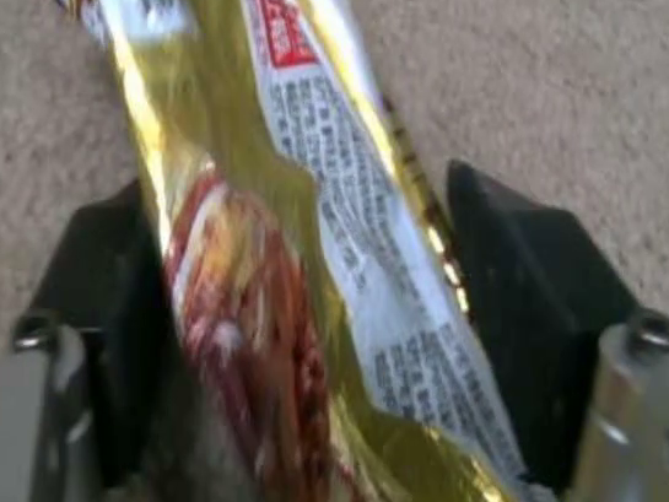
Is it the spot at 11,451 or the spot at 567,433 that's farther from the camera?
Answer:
spot at 567,433
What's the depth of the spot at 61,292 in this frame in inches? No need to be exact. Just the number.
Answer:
3
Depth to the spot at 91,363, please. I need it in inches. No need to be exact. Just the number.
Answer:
3
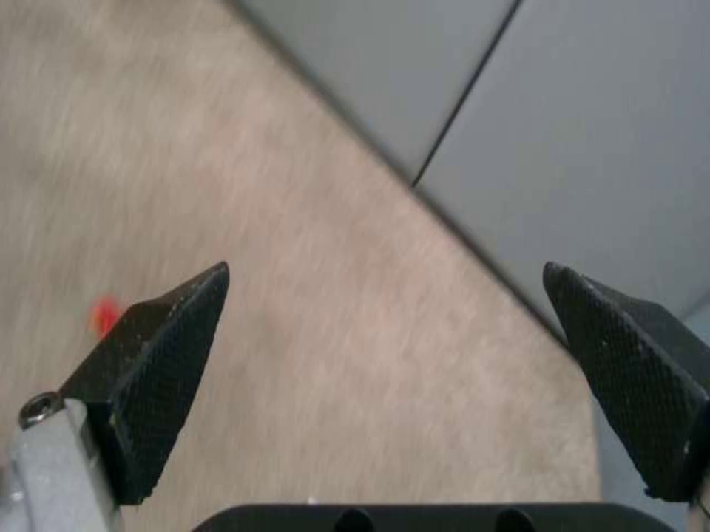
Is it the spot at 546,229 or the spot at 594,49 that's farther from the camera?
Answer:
spot at 546,229
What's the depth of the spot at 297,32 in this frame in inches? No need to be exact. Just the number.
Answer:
26
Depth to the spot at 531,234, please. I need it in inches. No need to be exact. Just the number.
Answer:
23
